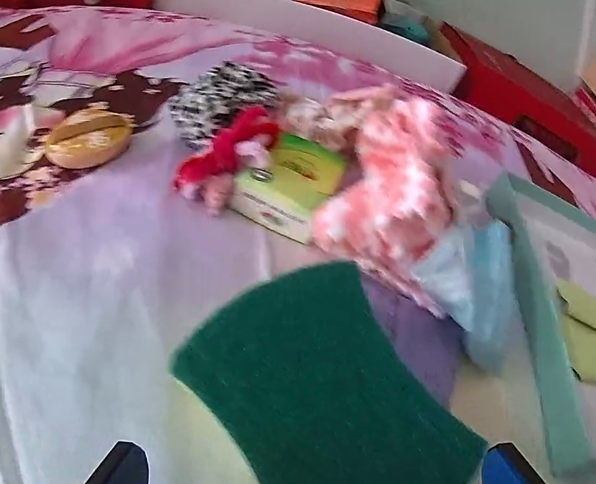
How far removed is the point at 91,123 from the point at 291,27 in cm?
33.4

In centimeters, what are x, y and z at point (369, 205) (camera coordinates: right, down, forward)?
(3.2, -1.7, 18.0)

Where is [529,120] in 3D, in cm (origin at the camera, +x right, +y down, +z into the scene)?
(35.9, -21.4, 55.4)

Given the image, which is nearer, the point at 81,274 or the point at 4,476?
the point at 4,476

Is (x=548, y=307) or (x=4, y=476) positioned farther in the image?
(x=548, y=307)

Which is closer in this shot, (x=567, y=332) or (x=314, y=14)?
(x=567, y=332)

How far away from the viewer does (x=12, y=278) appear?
15.2 centimetres

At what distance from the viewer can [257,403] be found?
114 millimetres

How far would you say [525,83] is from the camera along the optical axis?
1.832ft

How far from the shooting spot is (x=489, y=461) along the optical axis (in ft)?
0.294

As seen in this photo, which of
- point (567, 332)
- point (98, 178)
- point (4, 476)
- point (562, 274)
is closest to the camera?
point (4, 476)

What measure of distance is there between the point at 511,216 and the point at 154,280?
9.58 inches

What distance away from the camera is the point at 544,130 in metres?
0.561

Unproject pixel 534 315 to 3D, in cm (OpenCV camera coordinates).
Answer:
(14.8, 4.0, 22.0)

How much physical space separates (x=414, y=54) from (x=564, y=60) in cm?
51.8

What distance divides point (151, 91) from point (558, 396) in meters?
0.337

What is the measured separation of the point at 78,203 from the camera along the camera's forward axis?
0.621 feet

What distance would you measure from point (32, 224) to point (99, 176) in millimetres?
47

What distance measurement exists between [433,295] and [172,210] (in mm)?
133

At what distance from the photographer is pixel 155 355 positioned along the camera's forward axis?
0.149m

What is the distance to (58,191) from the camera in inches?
7.55

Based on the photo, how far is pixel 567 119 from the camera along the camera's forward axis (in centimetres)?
54.7

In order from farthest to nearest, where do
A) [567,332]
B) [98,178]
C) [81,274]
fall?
[567,332] > [98,178] > [81,274]
